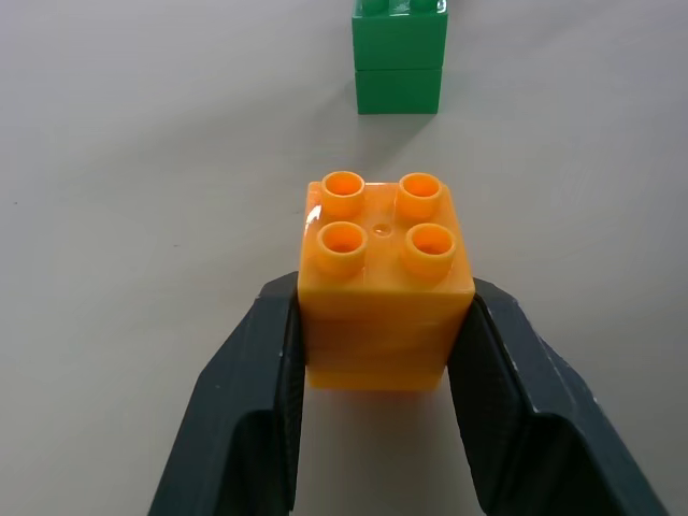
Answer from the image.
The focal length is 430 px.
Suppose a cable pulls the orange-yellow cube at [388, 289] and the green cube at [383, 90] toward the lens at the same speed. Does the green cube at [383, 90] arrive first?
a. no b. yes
a. no

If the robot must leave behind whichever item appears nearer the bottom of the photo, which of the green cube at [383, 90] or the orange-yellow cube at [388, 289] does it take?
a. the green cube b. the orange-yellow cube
a. the green cube

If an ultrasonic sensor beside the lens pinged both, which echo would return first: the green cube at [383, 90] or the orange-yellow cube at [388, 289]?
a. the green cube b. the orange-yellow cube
b. the orange-yellow cube

